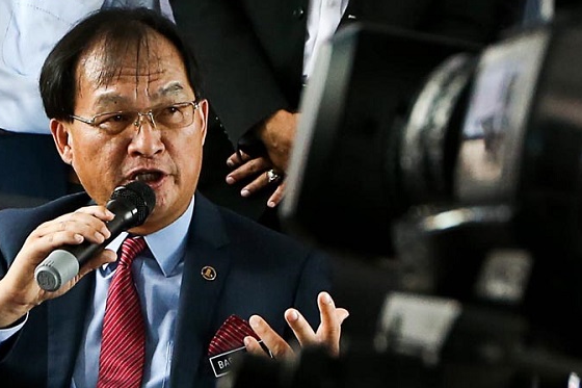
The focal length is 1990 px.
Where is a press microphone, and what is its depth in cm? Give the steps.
Pixel: (76, 255)
Edges: (40, 286), (151, 188)
Size in the image = √((151 − 40)² + (286 − 188)²) = 148 px
Physical size ≈ 14.8 cm
Distance from the camera = focal length × physical size / size in the image = 1990 × 14.8 / 148 = 199.0 cm
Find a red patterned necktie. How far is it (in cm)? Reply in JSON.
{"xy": [110, 384], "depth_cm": 203.6}
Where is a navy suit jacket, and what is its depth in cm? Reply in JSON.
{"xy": [52, 340], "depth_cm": 207.0}
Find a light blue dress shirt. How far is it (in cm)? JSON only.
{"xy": [158, 362], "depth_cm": 206.1}
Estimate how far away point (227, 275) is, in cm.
209.2
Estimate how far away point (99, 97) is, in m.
2.178
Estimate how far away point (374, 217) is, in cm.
129.9
